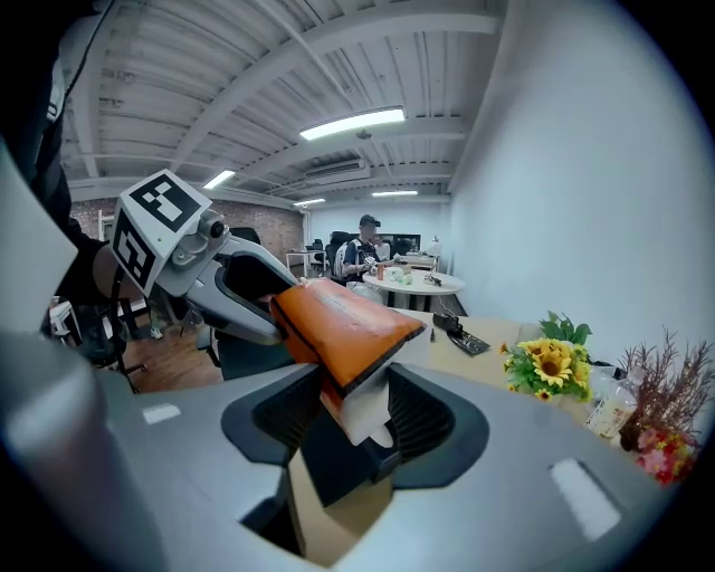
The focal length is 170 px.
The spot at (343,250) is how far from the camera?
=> 2.07 meters
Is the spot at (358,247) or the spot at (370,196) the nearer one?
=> the spot at (358,247)
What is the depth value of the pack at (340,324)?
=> 0.11 meters
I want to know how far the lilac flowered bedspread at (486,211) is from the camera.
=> no lilac flowered bedspread visible
